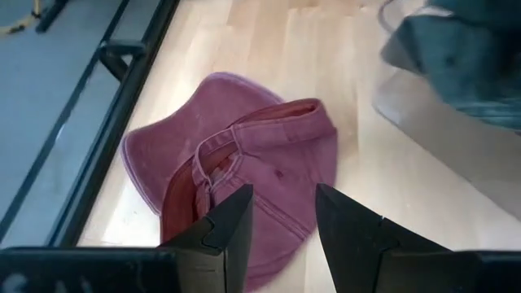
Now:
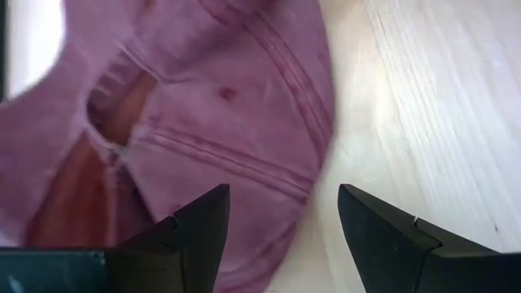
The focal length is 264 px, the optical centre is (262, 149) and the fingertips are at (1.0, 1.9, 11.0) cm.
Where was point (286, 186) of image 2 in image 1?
[295, 232]
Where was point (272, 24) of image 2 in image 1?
[312, 148]
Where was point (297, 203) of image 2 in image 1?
[299, 240]
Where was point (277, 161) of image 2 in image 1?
[294, 217]
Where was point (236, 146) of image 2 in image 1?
[275, 202]
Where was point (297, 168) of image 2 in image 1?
[303, 224]
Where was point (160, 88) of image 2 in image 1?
[240, 155]
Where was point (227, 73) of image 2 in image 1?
[281, 163]
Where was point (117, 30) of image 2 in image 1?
[227, 115]
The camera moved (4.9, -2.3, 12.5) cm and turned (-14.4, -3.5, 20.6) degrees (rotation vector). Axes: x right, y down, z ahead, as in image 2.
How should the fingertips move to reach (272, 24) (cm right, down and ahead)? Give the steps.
In image 1: (312, 148)
Lens distortion: small
Without the rotation = (312, 148) rotated by (14.4, 3.5, -20.6) degrees = (315, 59)
Parallax in x = 315 − 272 = 43 px
Pixels from centre = 315 − 262 = 53 px
Depth = (focal length × move right − pixels from centre × move ahead) ÷ parallax = (264 × 4.9 − 53 × 12.5) ÷ 43 = (1293.6 − 662.5) ÷ 43 = 631.1 ÷ 43 = 14.7 cm
Right of the camera = (x − centre x) × depth ÷ focal length = (272 − 262) × 14.7 ÷ 264 = 0.6 cm
Down from the camera = (y − centre y) × depth ÷ focal length = (24 − 149) × 14.7 ÷ 264 = -7.0 cm
From the fingertips = (right, down, depth) − fingertips = (0.6, -7.0, 14.7) − (1.0, 1.9, 11.0) = (-0.4, -8.9, 3.7) cm
Would the fingertips close on that exact spot? no
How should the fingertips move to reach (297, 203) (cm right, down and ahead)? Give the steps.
In image 1: (299, 240)
Lens distortion: small
Without the rotation = (299, 240) rotated by (14.4, 3.5, -20.6) degrees = (331, 152)
Parallax in y = 152 − 203 = -51 px
Pixels from centre = 152 − 149 = 3 px
Depth = (focal length × move down − pixels from centre × move ahead) ÷ parallax = (264 × (-2.3) − 3 × 12.5) ÷ (-51) = (-607.2 − 37.5) ÷ (-51) = -644.7 ÷ (-51) = 12.6 cm
Right of the camera = (x − centre x) × depth ÷ focal length = (297 − 262) × 12.6 ÷ 264 = 1.7 cm
Down from the camera = (y − centre y) × depth ÷ focal length = (203 − 149) × 12.6 ÷ 264 = 2.6 cm
From the fingertips = (right, down, depth) − fingertips = (1.7, 2.6, 12.6) − (1.0, 1.9, 11.0) = (0.7, 0.7, 1.6) cm
Would the fingertips close on that exact spot? maybe
